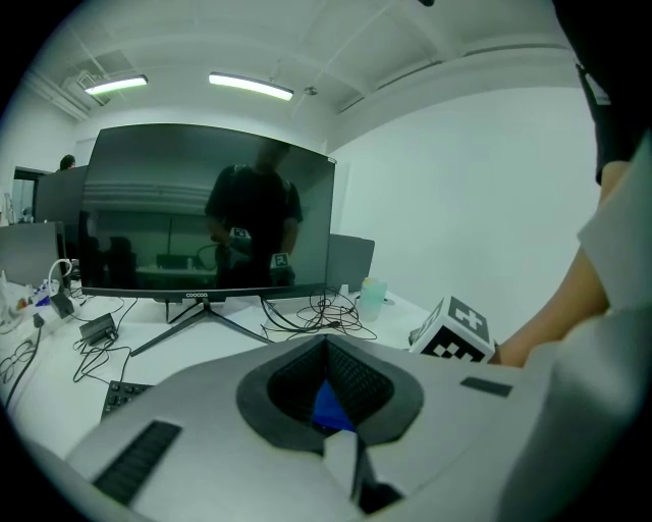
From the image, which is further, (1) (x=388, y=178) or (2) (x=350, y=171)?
(2) (x=350, y=171)

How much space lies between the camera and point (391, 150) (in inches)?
58.50

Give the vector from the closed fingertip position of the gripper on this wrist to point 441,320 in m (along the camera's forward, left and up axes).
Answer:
(0.000, -0.093, 0.000)

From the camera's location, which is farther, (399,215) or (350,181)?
(350,181)

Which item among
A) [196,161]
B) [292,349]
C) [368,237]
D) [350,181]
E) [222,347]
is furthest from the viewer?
[350,181]

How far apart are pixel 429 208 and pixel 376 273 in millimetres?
834

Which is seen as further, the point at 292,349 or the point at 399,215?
the point at 399,215

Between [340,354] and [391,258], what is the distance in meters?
1.530

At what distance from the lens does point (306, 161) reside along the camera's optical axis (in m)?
0.345

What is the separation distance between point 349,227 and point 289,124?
7.506ft

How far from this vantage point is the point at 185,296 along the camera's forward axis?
242mm

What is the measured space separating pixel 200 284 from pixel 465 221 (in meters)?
1.484

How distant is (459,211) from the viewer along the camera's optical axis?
93.0cm

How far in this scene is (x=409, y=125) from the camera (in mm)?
1264

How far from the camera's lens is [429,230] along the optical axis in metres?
1.151

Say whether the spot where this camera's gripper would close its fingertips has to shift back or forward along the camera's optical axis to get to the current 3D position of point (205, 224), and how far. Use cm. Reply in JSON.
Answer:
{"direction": "forward", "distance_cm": 14.2}

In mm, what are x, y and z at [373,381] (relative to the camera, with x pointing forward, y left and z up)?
(60, -23, -58)

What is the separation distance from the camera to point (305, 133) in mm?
2435

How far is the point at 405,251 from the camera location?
1336 millimetres

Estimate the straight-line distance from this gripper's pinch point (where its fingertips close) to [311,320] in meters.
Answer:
0.351

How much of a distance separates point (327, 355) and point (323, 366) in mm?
10

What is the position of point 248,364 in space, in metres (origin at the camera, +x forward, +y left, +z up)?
(0.060, 0.037, -0.050)

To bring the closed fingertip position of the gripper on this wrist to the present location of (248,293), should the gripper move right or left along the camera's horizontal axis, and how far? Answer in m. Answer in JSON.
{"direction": "left", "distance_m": 0.179}

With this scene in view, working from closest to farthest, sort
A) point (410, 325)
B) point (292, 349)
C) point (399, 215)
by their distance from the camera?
1. point (292, 349)
2. point (410, 325)
3. point (399, 215)

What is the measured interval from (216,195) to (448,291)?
1404mm

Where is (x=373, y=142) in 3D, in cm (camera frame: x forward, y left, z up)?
(173.1, -64.3, 159.1)

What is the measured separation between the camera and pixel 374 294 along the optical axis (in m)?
0.459
